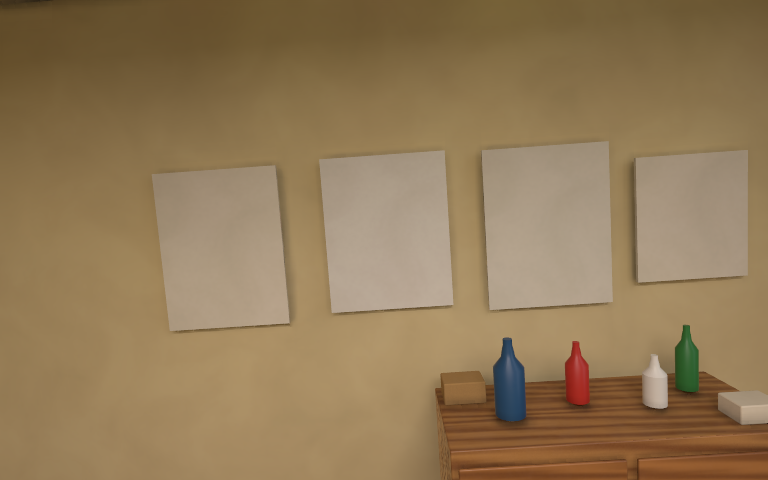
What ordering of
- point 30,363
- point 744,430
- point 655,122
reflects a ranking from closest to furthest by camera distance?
point 744,430
point 655,122
point 30,363

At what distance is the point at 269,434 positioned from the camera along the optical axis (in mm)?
1873

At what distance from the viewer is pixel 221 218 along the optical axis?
1.74m

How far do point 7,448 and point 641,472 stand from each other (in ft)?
7.93

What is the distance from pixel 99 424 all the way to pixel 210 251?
35.32 inches

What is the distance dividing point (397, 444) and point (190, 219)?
123.9 cm

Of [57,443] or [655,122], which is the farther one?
[57,443]

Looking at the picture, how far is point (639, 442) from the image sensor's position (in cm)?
131.0

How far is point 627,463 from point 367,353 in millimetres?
958

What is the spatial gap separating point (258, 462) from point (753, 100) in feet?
8.02

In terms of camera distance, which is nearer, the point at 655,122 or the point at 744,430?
the point at 744,430

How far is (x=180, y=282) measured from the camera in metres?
1.77

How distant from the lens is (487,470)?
51.50 inches

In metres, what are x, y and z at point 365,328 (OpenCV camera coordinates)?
(-0.075, 0.360, 1.827)

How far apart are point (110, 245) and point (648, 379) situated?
6.694 ft

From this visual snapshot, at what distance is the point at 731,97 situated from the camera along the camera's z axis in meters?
1.73

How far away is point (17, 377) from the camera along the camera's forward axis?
1.86 metres

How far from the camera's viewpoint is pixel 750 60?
5.622ft

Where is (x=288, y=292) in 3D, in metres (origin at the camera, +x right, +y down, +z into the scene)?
(-0.387, 0.212, 1.818)

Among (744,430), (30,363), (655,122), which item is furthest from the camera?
(30,363)

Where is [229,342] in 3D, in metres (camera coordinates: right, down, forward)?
(-0.633, 0.420, 1.839)

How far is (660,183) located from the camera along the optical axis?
67.33 inches
